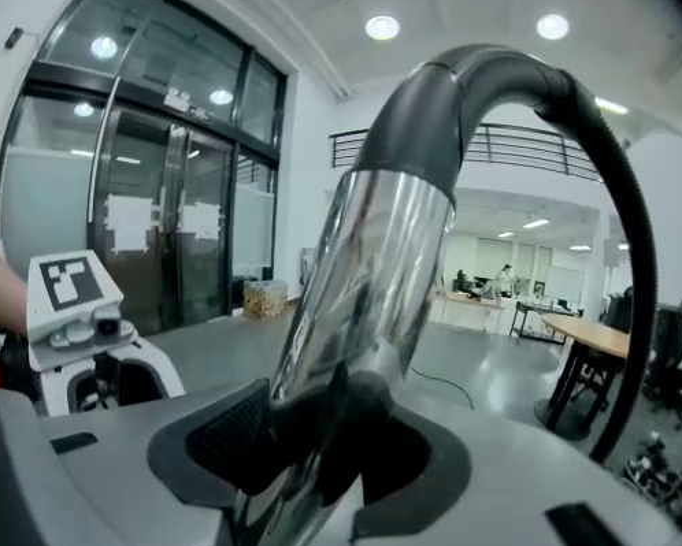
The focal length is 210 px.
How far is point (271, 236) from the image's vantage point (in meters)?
3.50

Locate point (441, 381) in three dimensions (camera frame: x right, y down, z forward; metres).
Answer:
(0.964, 0.986, 1.739)

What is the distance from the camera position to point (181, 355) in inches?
60.87

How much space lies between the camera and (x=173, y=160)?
1.72 meters

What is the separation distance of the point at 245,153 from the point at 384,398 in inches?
140.85

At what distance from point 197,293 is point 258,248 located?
128.1 centimetres

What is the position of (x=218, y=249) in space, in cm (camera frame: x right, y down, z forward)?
(-165.3, -33.6, 251.2)

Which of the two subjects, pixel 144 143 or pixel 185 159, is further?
pixel 185 159

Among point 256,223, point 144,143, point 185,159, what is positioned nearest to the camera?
point 144,143

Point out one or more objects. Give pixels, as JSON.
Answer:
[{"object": "chrome tube", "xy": [370, 270]}]

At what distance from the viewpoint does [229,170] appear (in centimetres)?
246.8

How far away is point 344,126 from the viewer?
4.13 m

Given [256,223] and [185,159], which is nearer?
[185,159]

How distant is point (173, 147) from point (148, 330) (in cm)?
213.7

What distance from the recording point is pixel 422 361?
2101 millimetres

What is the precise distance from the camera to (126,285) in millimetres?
1457

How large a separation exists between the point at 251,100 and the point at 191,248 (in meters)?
2.71

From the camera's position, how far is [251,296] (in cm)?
282.3
